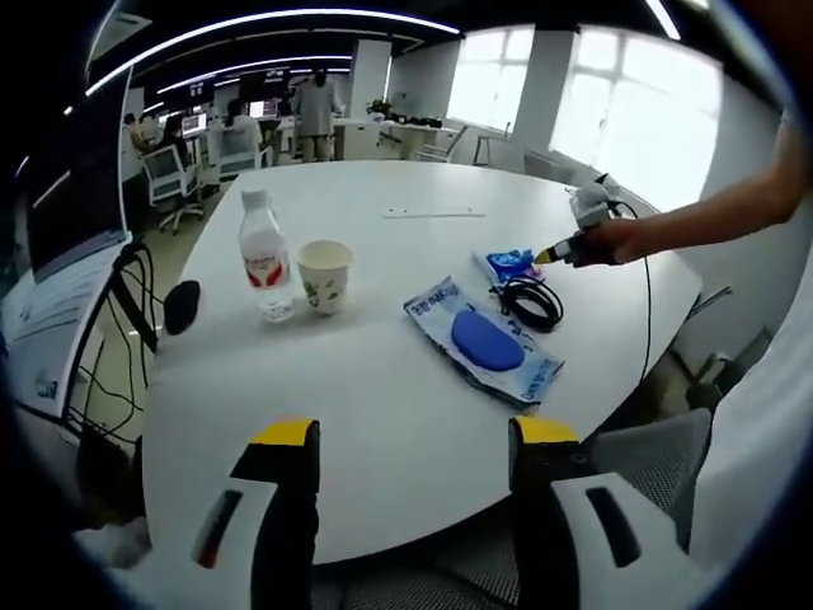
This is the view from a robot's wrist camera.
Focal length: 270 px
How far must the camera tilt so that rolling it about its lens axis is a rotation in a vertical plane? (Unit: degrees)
43°

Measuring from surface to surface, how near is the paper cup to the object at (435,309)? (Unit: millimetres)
78 mm

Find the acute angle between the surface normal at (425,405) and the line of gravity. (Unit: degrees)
0°

